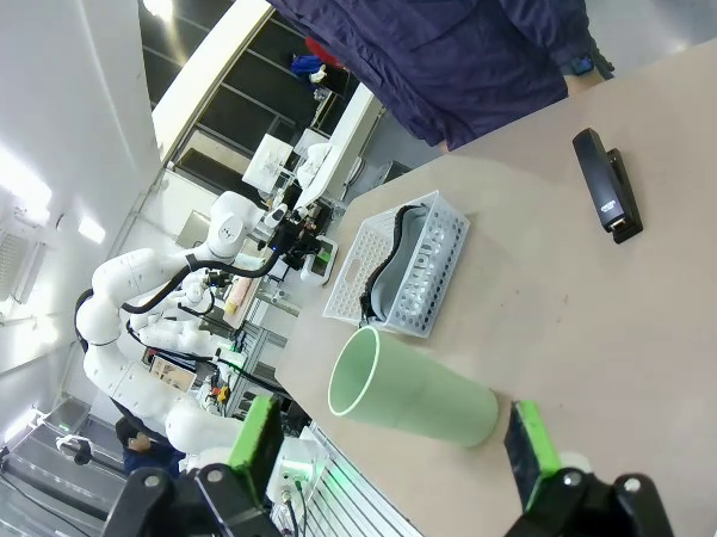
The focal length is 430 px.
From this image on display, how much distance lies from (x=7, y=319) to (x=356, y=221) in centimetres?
313.8

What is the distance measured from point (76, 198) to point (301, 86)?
367.9 centimetres

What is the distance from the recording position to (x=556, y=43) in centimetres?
50.1

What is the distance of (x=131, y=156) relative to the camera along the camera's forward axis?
13.703 feet

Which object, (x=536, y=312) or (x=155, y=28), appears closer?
(x=536, y=312)

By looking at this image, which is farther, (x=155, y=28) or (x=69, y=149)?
(x=155, y=28)

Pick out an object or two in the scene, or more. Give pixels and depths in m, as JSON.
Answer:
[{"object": "basket", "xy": [421, 260], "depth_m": 0.600}, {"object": "cup", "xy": [415, 397], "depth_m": 0.366}, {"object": "stapler", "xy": [606, 186], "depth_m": 0.351}]

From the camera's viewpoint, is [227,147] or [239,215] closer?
[239,215]

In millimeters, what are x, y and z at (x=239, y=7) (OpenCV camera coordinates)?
(-1731, -3748, 5264)

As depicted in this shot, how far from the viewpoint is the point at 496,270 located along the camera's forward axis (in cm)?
52.6

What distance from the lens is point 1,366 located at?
269.5cm

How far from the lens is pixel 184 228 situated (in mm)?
5592

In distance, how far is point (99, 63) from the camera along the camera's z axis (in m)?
2.349

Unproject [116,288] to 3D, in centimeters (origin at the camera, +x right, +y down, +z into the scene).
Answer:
(-53.7, 4.2, 85.3)

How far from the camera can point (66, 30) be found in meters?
1.748

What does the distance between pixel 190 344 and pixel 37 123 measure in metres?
1.698

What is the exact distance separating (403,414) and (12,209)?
295.1cm

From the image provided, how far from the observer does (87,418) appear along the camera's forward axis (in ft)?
15.433
